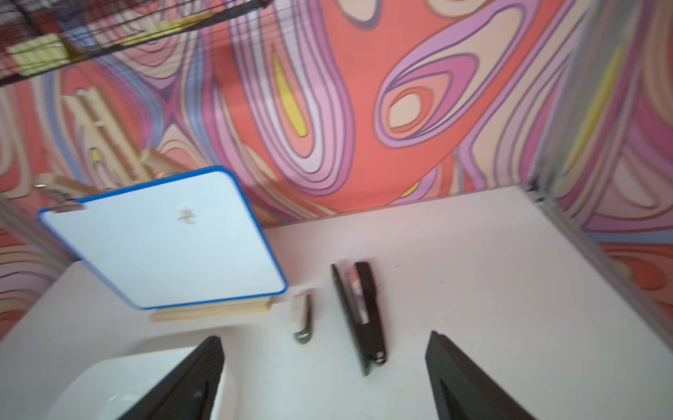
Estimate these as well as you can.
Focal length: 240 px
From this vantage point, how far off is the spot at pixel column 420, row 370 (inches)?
12.2 inches.

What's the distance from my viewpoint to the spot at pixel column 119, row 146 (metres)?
0.475 metres.

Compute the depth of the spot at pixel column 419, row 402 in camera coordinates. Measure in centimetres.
28.9 centimetres.

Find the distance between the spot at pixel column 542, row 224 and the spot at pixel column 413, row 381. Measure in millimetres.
347 millimetres.

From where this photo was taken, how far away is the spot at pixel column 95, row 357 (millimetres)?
402 millimetres.

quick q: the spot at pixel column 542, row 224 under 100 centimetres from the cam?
Yes.

